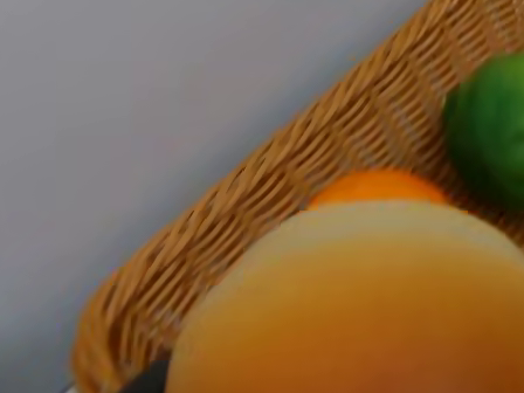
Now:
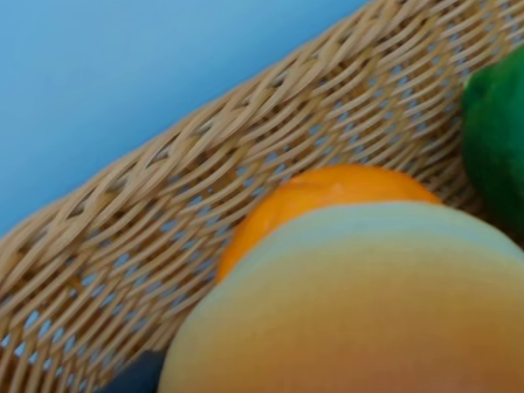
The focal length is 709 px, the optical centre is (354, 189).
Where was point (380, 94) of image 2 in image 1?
[382, 120]
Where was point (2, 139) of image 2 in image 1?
[116, 194]
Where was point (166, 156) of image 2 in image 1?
[238, 183]
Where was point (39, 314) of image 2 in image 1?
[163, 305]
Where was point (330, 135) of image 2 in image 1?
[350, 154]
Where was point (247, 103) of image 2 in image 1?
[287, 140]
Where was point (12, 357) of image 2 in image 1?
[150, 337]
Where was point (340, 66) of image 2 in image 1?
[349, 104]
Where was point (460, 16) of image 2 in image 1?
[432, 56]
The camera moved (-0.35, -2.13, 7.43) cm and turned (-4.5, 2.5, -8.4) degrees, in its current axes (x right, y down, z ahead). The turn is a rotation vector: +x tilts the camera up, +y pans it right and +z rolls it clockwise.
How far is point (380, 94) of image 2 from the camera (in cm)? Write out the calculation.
In image 1: (382, 120)
Lens distortion: small
Corrected for the turn = (382, 120) rotated by (4.5, -2.5, 8.4) degrees = (365, 66)
Parallax in y = 66 - 94 = -28 px
Pixels from centre = 66 - 189 = -123 px
Depth = (focal length * move down - pixels from centre * move ahead) / parallax = (709 * (-2.13) - (-123) * 7.43) / (-28) = (-1510.17 - (-913.89)) / (-28) = -596.28 / (-28) = 21.3 cm
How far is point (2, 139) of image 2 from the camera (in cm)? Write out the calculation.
In image 1: (116, 194)
Lens distortion: too large to triangulate
Depth ≈ 21.5 cm
